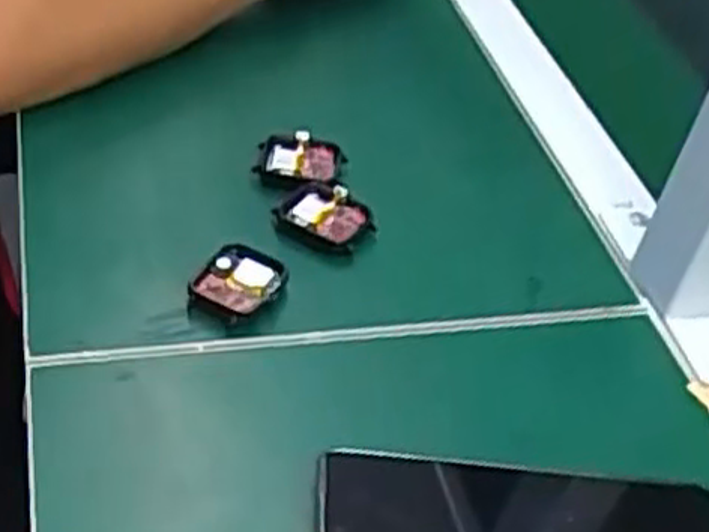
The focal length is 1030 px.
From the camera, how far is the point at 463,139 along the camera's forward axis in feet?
1.96

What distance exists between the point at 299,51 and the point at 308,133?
0.294 feet

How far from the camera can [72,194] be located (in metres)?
0.56

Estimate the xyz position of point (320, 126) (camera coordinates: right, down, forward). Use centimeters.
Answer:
(-1.9, -7.8, 58.0)

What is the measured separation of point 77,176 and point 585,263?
276 millimetres

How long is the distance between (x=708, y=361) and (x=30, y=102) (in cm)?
37.8

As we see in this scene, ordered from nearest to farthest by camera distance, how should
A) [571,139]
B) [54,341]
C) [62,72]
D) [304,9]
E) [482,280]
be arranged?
[54,341]
[482,280]
[62,72]
[304,9]
[571,139]

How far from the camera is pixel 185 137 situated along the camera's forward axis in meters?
0.58

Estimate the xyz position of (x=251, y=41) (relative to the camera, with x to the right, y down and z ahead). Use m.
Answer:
(-0.063, -0.136, 0.623)

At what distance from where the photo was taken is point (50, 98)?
1.907 ft

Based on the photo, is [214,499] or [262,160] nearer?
[214,499]

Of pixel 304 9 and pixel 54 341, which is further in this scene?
pixel 304 9

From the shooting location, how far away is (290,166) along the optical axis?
1.814 ft

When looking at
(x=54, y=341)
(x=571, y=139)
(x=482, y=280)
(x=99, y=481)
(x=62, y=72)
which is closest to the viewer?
(x=99, y=481)

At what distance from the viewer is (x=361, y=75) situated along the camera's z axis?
0.61 metres

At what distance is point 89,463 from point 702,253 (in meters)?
0.29

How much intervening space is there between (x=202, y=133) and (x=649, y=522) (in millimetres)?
341

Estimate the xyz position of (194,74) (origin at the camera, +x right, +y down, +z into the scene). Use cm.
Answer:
(-9.3, -11.1, 59.3)

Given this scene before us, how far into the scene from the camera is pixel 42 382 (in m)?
0.44

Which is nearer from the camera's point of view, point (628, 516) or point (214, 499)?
point (214, 499)

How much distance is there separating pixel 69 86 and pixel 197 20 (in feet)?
0.31

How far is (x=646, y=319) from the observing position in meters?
0.52

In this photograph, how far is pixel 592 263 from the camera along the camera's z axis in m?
0.53
